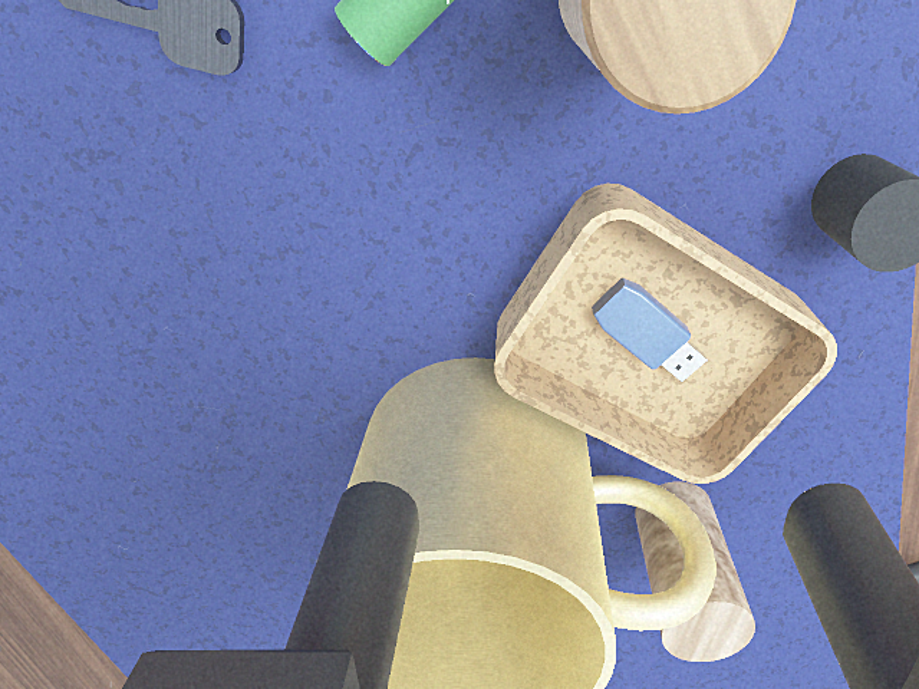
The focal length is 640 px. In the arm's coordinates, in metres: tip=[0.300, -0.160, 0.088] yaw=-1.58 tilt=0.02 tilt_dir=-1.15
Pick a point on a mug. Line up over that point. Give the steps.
Mug: pixel (516, 514)
Spot straight below the gripper: (563, 263)
Offset right in the picture ≈ -0.016 m
Offset up in the picture ≈ -0.040 m
Picture right, in the arm's axes = (cos(yaw), sin(yaw)) = (cos(-1.58), sin(-1.58)) = (-0.009, -1.000)
Picture up, in the arm's axes = (-sin(yaw), cos(yaw)) = (1.000, -0.009)
Move = offset right × picture right + offset up × picture up = -0.016 × (-0.009, -1.000) + (-0.040) × (1.000, -0.009) = (-0.040, 0.016) m
Target = tip + move = (0.300, -0.160) + (-0.040, 0.016) = (0.260, -0.144) m
Length of the move = √((-0.040)² + 0.016²) = 0.043 m
Lined up to begin with (within 0.02 m)? 0.043 ≥ 0.02, so no
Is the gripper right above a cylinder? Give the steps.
Cylinder: pixel (880, 213)
Spot straight below the gripper: (563, 263)
Offset right in the picture ≈ 0.084 m
Offset up in the picture ≈ 0.026 m
Picture right, in the arm's axes = (cos(yaw), sin(yaw)) = (cos(-1.58), sin(-1.58)) = (-0.009, -1.000)
Picture up, in the arm's axes = (-sin(yaw), cos(yaw)) = (1.000, -0.009)
Move = offset right × picture right + offset up × picture up = 0.084 × (-0.009, -1.000) + 0.026 × (1.000, -0.009) = (0.025, -0.084) m
Target = tip + move = (0.300, -0.160) + (0.025, -0.084) = (0.325, -0.244) m
Length of the move = √(0.025² + (-0.084)²) = 0.088 m
Lined up (within 0.02 m)? 0.088 ≥ 0.02, so no
